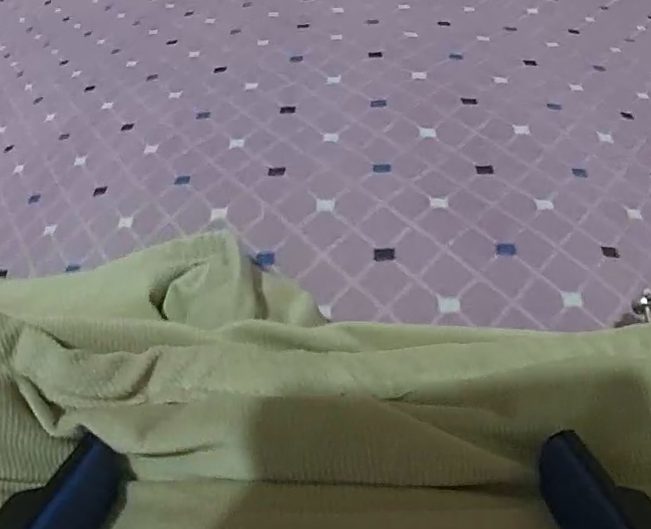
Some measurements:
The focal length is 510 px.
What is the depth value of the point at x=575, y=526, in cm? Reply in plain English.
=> The depth of the point at x=575, y=526 is 8.8 centimetres.
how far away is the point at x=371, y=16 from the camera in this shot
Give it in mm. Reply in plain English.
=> The depth of the point at x=371, y=16 is 344 millimetres.
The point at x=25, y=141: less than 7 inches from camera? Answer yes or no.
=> no
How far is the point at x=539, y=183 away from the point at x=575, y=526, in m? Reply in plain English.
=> The straight-line distance between the point at x=539, y=183 and the point at x=575, y=526 is 0.181 metres.
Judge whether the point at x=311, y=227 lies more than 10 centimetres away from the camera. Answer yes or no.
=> yes
